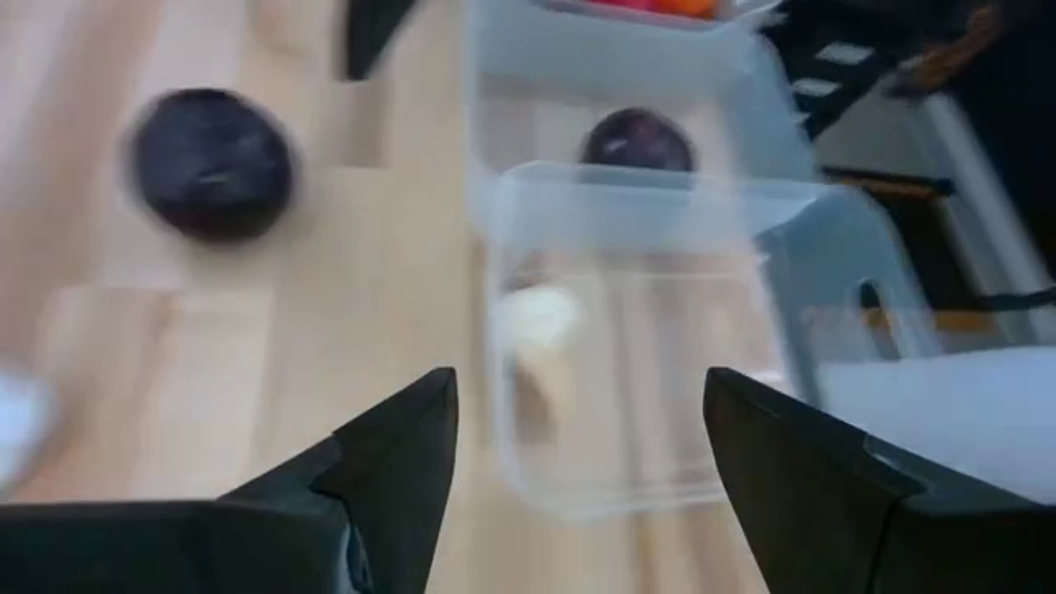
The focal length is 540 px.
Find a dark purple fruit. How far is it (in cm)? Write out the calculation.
Location: (210, 150)
Edge pixels: (212, 89), (212, 241)
Size in the image = 241 − 89 = 152 px
Physical size ≈ 6.4 cm
Depth = focal length × physical size ÷ size in the image = 540 × 6.4 ÷ 152 = 22.7 cm
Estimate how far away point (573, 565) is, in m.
0.236
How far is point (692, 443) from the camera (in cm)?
27.4
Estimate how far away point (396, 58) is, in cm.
33.0
